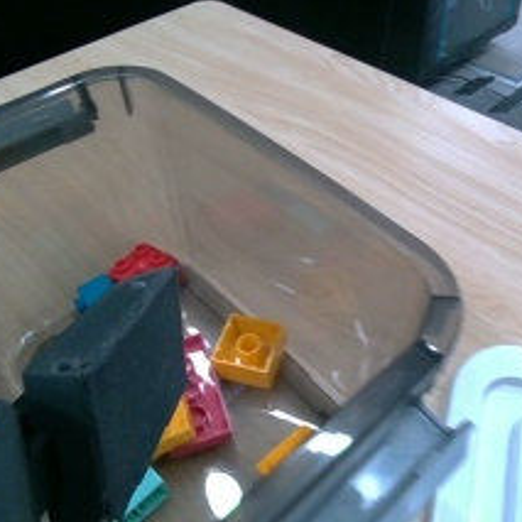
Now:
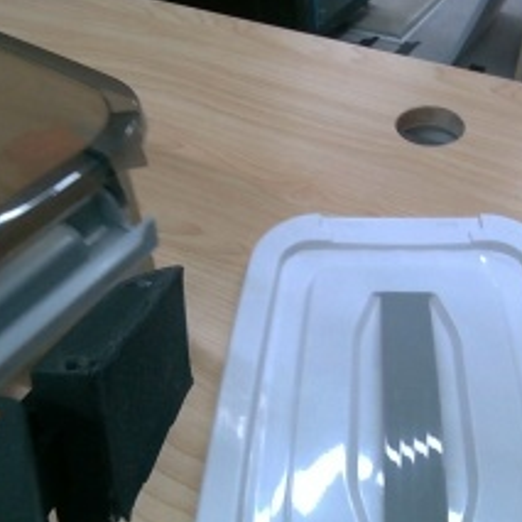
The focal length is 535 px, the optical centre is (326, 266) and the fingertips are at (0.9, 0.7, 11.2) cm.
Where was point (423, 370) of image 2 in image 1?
out of view
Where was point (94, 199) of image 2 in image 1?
[408, 404]
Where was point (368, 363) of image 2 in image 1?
out of view
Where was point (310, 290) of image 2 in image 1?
[515, 436]
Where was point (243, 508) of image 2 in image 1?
out of view
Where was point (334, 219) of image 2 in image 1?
out of view
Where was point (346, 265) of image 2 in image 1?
out of view
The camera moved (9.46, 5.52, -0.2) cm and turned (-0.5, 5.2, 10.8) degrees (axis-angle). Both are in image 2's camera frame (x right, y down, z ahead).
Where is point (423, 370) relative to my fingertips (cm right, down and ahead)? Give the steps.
In image 1: out of view, so can't triangulate
Depth: about 25.4 cm
Right of the camera = (x - centre x) * depth / focal length = (423 - 326) * 25.4 / 535 = 4.6 cm
Down from the camera = (y - centre y) * depth / focal length = (370 - 266) * 25.4 / 535 = 4.9 cm
Offset = (right, down, depth) - fingertips = (4.6, 4.9, 25.4) - (0.9, 0.7, 11.2) = (3.7, 4.2, 14.2) cm
If I closed now, would that point be between the fingertips? no
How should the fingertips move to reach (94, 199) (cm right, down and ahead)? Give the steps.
In image 1: (408, 404)
Lens distortion: small
With the camera's turn undone = (408, 404) rotated by (0.5, -5.2, -10.8) degrees = (383, 384)
Shift in x = 383 - 94 = 289 px
Pixels from centre = 383 - 326 = 57 px
Depth = (focal length * move right - pixels from centre * move ahead) / shift = (535 * 9.46 - 57 * (-0.2)) / 289 = (5061.1 - (-11.4)) / 289 = 5072.5 / 289 = 17.6 cm
Right of the camera = (x - centre x) * depth / focal length = (94 - 326) * 17.6 / 535 = -7.6 cm
Down from the camera = (y - centre y) * depth / focal length = (199 - 266) * 17.6 / 535 = -2.2 cm
Offset = (right, down, depth) - fingertips = (-7.6, -2.2, 17.6) - (0.9, 0.7, 11.2) = (-8.5, -2.9, 6.4) cm
If I closed now, would that point be between the fingertips? no
